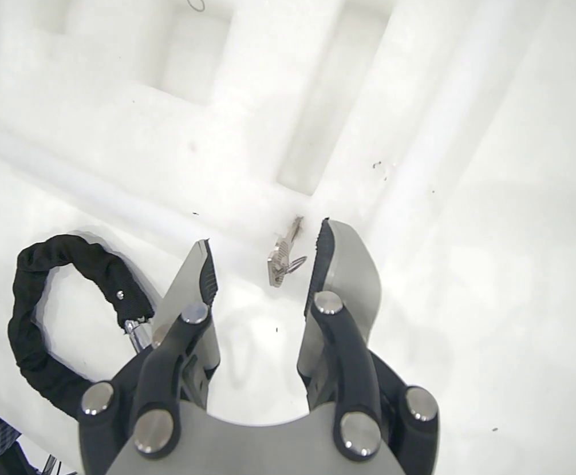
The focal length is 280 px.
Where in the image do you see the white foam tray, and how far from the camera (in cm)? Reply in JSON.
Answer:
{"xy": [99, 118], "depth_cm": 15.6}

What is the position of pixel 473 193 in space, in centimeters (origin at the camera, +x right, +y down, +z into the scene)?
(10.9, -2.7, 16.3)

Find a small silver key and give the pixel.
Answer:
(284, 252)

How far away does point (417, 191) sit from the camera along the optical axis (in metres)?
0.17

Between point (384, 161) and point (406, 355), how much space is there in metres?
0.14

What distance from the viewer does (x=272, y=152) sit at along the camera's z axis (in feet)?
0.48

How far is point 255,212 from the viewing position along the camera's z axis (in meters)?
0.15

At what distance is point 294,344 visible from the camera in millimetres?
210

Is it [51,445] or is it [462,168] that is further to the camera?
[51,445]

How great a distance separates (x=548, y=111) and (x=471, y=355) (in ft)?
0.51

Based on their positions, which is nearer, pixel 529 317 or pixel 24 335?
pixel 529 317

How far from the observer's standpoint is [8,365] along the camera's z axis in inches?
10.93

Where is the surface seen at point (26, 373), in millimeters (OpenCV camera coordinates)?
(-260, 135, 236)

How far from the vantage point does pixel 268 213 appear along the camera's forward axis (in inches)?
6.09

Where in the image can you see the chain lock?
[49, 308]

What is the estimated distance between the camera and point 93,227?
0.22 meters

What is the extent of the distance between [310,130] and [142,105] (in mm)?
98

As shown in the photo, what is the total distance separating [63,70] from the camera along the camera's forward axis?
5.95 inches

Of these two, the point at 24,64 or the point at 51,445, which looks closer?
the point at 24,64

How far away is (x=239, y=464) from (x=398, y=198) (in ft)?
0.51
